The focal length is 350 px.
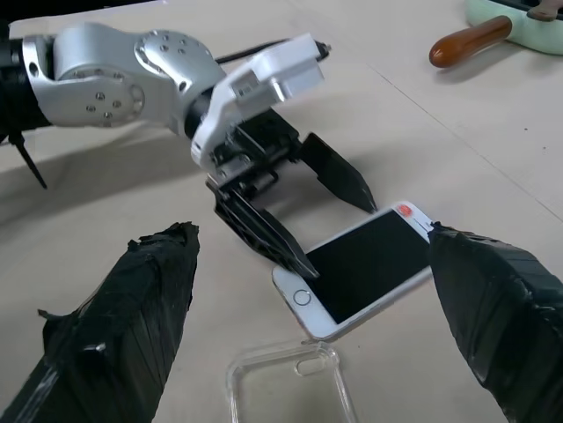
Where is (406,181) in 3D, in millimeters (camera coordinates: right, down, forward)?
(100, -22, 266)

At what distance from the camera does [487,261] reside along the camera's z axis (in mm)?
73

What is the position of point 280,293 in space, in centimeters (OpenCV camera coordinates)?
(0.2, 5.0, 21.2)

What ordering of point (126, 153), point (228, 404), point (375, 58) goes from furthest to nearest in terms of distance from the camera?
point (375, 58) → point (126, 153) → point (228, 404)

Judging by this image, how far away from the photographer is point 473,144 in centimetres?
29.4

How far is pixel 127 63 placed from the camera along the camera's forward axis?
21.2 cm

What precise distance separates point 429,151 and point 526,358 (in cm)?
25.4

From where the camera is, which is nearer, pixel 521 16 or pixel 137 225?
pixel 137 225

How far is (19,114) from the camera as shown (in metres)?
0.219

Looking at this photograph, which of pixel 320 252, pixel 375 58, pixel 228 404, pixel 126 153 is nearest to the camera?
pixel 228 404

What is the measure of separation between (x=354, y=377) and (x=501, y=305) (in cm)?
13.6

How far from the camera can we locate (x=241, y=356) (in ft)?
0.622

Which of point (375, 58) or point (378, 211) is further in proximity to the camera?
point (375, 58)

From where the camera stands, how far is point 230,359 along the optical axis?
189 mm

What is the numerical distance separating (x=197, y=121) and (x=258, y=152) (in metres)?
0.047

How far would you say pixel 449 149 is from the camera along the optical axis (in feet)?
0.955

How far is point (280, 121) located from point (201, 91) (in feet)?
0.180

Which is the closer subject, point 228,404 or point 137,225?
point 228,404

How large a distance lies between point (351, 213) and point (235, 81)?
0.124 meters

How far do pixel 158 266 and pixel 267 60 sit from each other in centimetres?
13.2

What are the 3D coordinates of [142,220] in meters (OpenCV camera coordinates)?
(-0.096, 0.007, 0.248)

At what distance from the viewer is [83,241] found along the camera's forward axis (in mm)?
237

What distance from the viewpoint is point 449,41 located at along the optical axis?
319 millimetres
